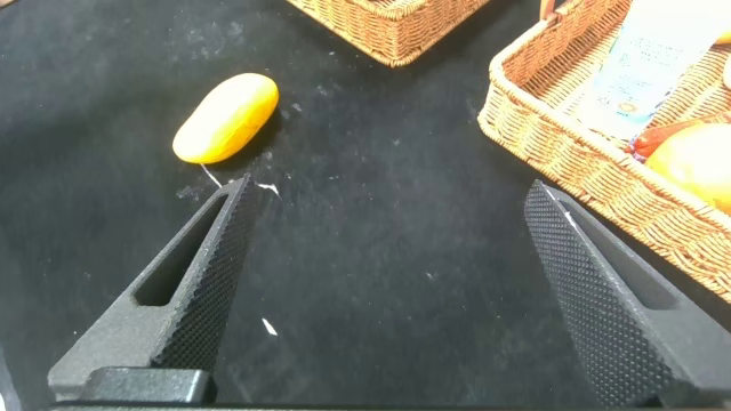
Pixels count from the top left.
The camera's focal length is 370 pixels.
**Can you tell how far point column 137, row 335 is from the camera (meters)? Round it. Leave out the unit.**
0.07

**Which one is deeper in the image, point column 560, row 83 or point column 74, row 18?**
point column 74, row 18

**which one is more distant point column 171, row 129 or the mango at pixel column 226, row 117**
point column 171, row 129

